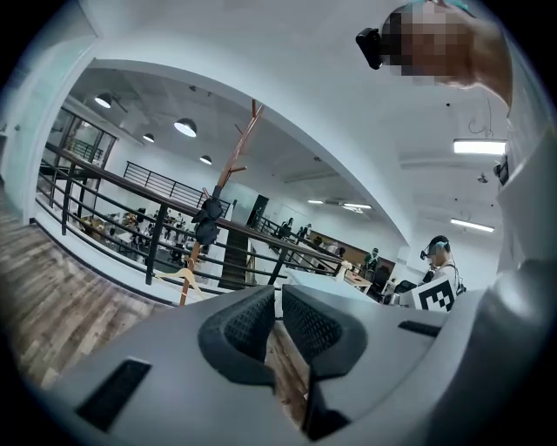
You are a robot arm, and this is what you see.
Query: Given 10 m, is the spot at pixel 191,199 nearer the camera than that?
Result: yes
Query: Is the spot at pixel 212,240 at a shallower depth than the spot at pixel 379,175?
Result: yes
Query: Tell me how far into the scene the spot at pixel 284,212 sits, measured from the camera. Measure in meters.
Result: 6.89 m
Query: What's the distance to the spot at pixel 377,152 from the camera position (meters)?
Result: 1.87 m
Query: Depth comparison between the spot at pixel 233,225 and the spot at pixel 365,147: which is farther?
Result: the spot at pixel 365,147
